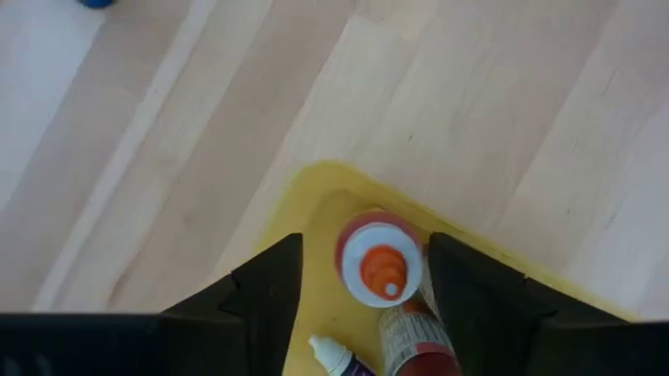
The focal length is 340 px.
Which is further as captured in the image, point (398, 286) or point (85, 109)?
point (85, 109)

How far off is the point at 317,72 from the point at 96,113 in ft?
0.493

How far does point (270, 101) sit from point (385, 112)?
0.074 m

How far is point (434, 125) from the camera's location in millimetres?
208

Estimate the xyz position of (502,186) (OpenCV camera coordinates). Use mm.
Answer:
(100, -3, 205)

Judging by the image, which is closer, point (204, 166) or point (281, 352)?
point (281, 352)

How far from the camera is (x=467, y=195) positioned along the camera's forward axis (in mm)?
206

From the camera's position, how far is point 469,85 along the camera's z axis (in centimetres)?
20.7

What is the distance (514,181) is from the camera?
20.4 cm

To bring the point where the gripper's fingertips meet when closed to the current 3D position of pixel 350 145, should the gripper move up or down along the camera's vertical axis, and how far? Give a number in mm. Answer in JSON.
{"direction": "up", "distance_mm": 48}

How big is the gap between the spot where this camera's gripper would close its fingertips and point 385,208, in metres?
0.102

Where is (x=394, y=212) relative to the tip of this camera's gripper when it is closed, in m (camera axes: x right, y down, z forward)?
(0.025, -0.006, 0.100)

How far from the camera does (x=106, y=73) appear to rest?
224mm

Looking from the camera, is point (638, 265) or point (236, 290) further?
point (638, 265)

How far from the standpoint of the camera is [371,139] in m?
0.212

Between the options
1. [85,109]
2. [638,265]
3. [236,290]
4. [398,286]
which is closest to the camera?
[236,290]

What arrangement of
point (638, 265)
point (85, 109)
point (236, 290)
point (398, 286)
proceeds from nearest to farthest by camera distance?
point (236, 290) → point (398, 286) → point (638, 265) → point (85, 109)

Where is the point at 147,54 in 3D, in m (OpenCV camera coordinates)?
(-0.125, -0.090, 0.222)

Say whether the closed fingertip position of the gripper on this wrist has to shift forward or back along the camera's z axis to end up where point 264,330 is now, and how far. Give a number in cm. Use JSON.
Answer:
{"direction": "back", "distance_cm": 5.2}

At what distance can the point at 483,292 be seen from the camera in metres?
0.076

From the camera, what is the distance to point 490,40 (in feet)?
0.677

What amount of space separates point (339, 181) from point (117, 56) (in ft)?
0.557

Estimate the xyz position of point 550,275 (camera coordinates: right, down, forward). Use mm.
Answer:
(128, 51, 202)

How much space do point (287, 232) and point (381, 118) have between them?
0.092m

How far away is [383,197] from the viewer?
0.210m

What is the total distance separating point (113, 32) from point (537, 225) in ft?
0.982

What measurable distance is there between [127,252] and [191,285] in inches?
1.93
